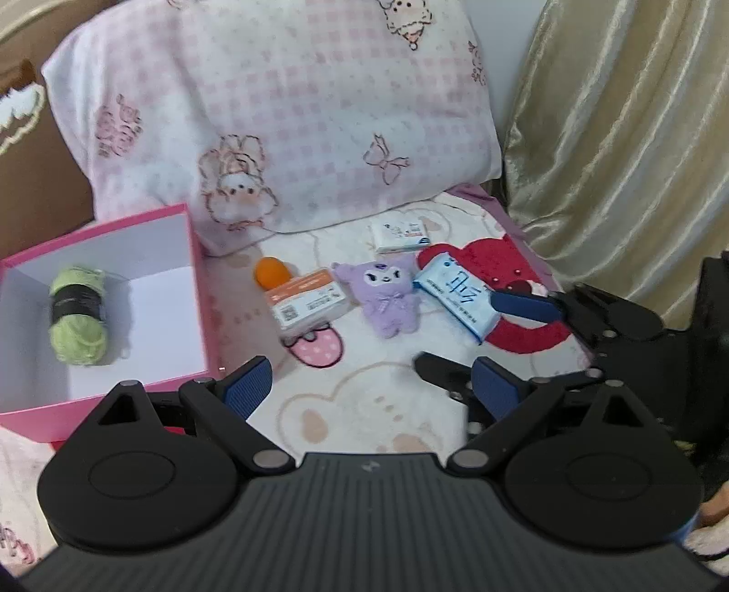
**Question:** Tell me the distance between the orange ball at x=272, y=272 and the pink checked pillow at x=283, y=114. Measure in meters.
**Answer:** The 3D distance between the orange ball at x=272, y=272 and the pink checked pillow at x=283, y=114 comes to 0.204 meters.

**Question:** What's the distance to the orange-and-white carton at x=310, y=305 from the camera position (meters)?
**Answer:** The z-distance from the camera to the orange-and-white carton at x=310, y=305 is 0.380 meters.

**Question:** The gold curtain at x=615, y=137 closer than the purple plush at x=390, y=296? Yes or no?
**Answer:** no

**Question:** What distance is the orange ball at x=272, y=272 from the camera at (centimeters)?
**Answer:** From where the picture was taken, the orange ball at x=272, y=272 is about 39.5 centimeters away.

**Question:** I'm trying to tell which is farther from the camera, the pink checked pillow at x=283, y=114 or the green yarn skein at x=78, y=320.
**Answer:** For the pink checked pillow at x=283, y=114 versus the green yarn skein at x=78, y=320, the deeper object is the pink checked pillow.

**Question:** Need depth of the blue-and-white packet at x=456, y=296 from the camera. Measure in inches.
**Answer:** The blue-and-white packet at x=456, y=296 lies at roughly 17.0 inches from the camera.

